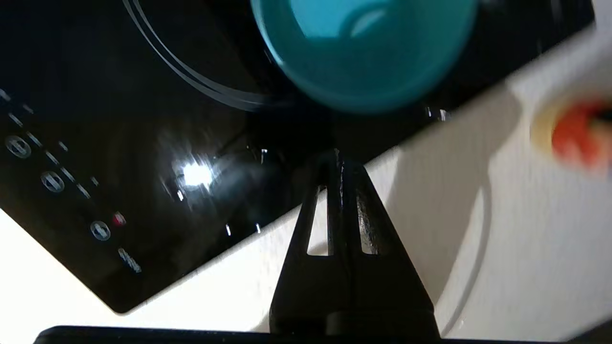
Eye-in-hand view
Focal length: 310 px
Q1. Who's closer to the camera, the cooktop at (120, 144) or point (267, 277)?
A1. The cooktop at (120, 144) is the nearer one.

Q2. What is the direct line distance between the blue bowl at (366, 47) and point (115, 155)? A rough figure will do.
A2. ~19 cm

Q3. Depth estimate for the blue bowl at (366, 47), please. A rough figure will do.
A3. The depth is 20 cm.

Q4. Point (115, 155) is how far from the camera? A rough figure will do.
A4. Maybe 22 cm.

